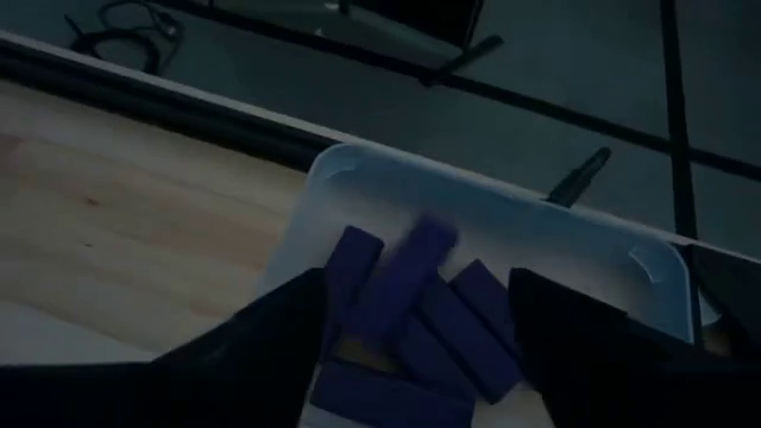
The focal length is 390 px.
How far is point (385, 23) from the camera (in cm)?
158.6
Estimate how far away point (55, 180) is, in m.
0.239
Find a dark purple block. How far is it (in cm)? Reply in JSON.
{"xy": [389, 295], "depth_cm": 18.4}
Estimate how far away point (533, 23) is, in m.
1.694
